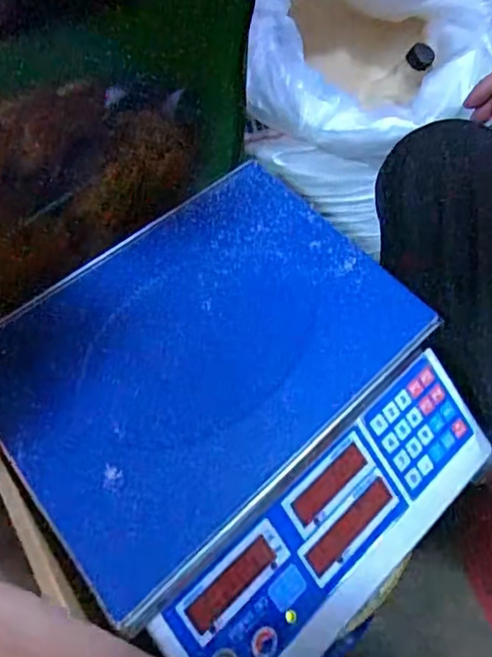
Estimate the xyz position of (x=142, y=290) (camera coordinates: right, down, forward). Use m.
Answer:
(-0.082, -0.033, 0.494)

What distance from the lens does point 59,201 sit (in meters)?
0.48

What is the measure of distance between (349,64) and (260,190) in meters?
0.33

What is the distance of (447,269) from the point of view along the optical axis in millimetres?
547

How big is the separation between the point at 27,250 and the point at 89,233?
0.06m

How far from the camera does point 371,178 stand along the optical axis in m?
0.66

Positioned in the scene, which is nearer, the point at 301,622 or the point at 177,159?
the point at 301,622

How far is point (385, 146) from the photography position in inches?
24.14

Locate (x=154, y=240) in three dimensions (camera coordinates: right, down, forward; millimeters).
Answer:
(-77, -77, 511)

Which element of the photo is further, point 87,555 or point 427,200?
point 427,200

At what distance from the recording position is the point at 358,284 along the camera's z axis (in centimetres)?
50.0

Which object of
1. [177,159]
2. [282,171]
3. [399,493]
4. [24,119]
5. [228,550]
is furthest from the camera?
[282,171]

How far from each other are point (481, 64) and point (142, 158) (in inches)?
14.78

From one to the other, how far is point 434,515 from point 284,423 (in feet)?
0.45

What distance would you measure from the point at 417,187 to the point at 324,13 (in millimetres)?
305

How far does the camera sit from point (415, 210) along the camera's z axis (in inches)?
20.89

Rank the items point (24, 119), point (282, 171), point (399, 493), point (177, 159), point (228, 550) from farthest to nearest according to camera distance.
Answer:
point (282, 171) > point (177, 159) > point (399, 493) > point (228, 550) > point (24, 119)

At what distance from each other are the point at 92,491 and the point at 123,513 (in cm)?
2.5

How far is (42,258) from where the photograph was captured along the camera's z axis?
0.50 m

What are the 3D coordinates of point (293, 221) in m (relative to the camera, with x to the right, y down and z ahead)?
(0.043, -0.096, 0.528)

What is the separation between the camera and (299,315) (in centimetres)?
49.5

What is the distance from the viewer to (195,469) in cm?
44.9

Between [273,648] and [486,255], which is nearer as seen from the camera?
[273,648]
